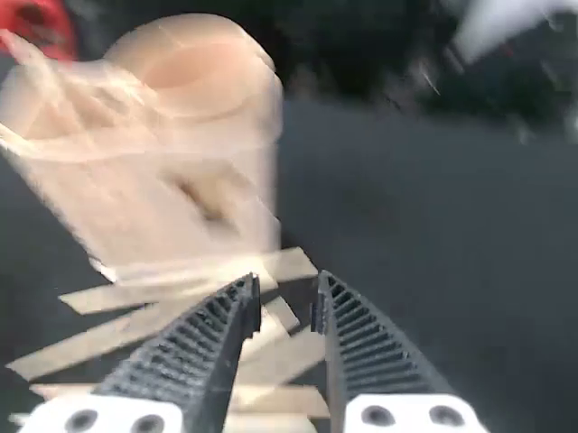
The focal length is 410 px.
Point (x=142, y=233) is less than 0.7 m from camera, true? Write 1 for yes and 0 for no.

1

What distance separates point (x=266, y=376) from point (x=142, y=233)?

Roughly 0.135 m

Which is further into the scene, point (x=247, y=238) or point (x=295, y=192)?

Point (x=295, y=192)

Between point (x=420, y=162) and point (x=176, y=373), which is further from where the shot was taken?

Point (x=420, y=162)

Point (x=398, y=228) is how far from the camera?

Roughly 0.347 m

